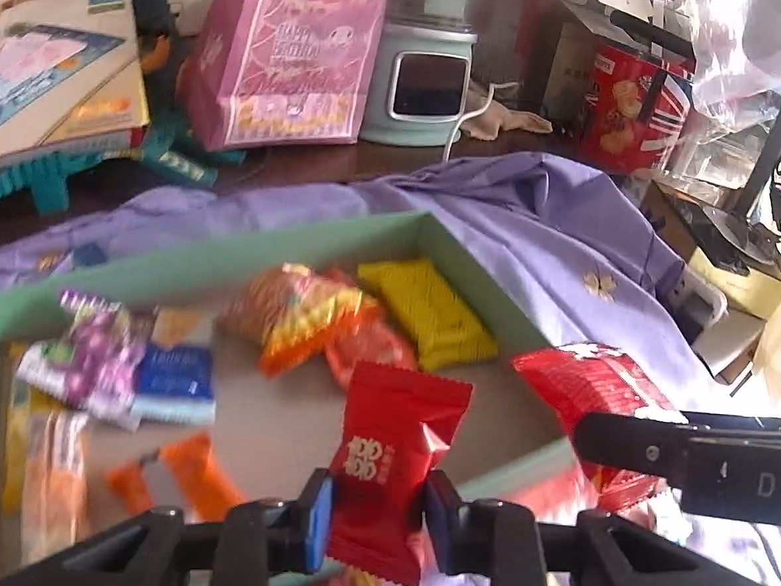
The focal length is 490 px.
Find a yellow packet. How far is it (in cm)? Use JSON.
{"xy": [428, 322], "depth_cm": 37.0}
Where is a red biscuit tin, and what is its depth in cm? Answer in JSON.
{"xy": [636, 104], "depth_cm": 65.4}
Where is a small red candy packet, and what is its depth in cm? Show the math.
Location: (395, 461)
Endpoints: (360, 568), (416, 371)
Apparent size = √((416 − 360)² + (568 − 371)²) = 205 px
Actual size ≈ 6.5 cm
Depth = focal length × actual size / apparent size = 490 × 6.5 / 205 = 15.5 cm
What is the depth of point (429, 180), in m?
0.58
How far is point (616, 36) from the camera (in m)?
0.66
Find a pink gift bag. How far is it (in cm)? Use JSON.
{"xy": [292, 38], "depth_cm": 43.3}
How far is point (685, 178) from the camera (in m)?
0.74
